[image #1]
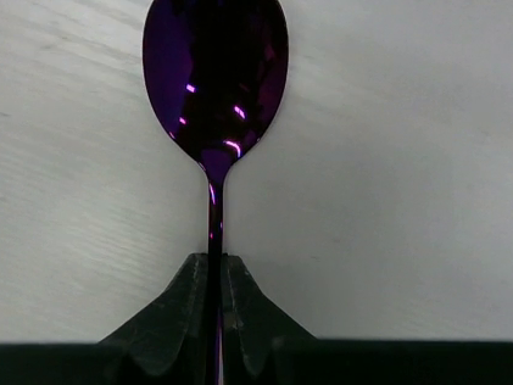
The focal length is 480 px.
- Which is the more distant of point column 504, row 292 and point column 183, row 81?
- point column 504, row 292
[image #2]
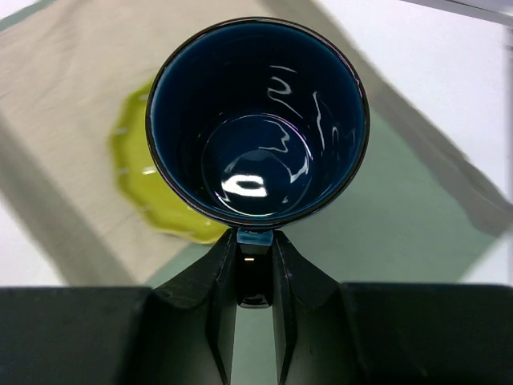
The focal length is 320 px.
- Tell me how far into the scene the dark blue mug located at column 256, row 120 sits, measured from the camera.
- approximately 0.167m
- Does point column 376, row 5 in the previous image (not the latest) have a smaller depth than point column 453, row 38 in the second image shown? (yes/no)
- yes
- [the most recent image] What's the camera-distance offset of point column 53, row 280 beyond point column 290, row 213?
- approximately 0.186m
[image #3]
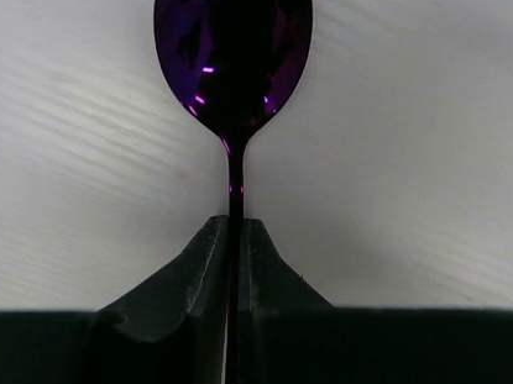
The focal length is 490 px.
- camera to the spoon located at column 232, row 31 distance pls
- approximately 0.112m
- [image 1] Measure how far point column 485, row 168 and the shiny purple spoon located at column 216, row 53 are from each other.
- approximately 0.086m
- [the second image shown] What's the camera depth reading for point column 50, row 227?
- approximately 0.302m
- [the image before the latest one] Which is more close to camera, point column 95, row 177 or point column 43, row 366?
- point column 43, row 366
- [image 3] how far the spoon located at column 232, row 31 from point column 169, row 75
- approximately 0.020m
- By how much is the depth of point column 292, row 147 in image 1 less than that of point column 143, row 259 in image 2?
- 0.162m
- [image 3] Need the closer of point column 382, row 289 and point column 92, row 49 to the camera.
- point column 92, row 49
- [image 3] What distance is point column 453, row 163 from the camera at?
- approximately 0.145m
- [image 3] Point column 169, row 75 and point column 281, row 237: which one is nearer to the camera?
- point column 169, row 75
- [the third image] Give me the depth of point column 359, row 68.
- approximately 0.134m
